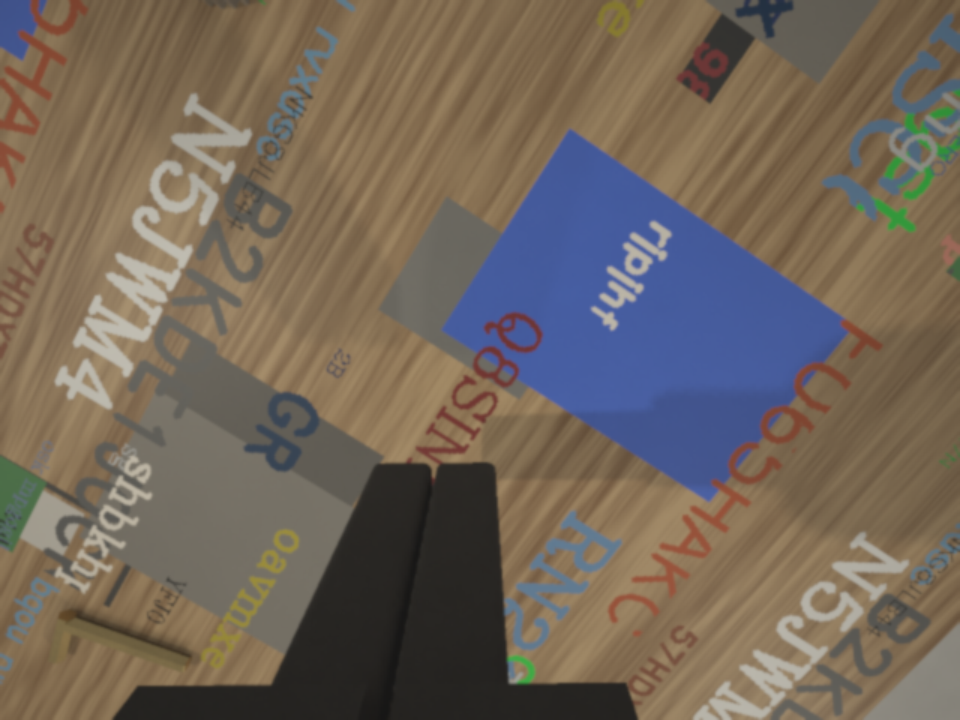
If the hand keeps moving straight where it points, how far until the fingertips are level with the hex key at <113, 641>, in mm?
24 mm in the pointing direction.

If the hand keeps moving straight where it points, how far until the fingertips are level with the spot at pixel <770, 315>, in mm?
22 mm in the pointing direction.

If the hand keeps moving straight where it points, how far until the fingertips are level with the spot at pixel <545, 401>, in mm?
24 mm in the pointing direction.

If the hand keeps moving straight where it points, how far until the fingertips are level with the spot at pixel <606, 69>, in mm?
24 mm in the pointing direction.

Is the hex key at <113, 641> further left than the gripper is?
Yep.

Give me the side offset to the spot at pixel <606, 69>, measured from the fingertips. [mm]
From here, 36 mm to the right.

